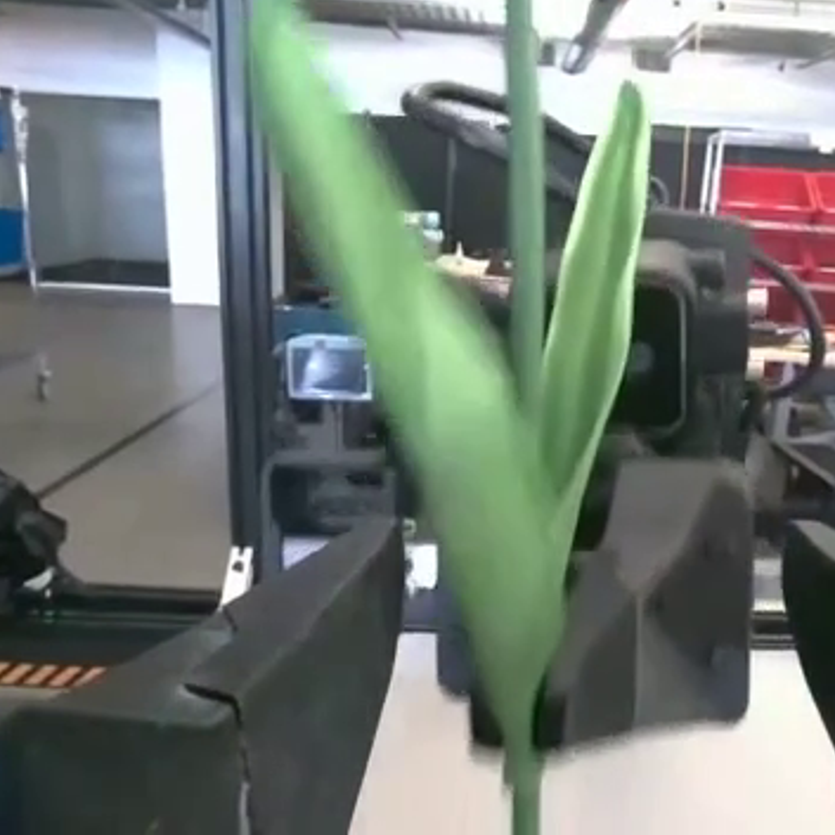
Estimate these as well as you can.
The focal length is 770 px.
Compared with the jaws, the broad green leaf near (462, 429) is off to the left.
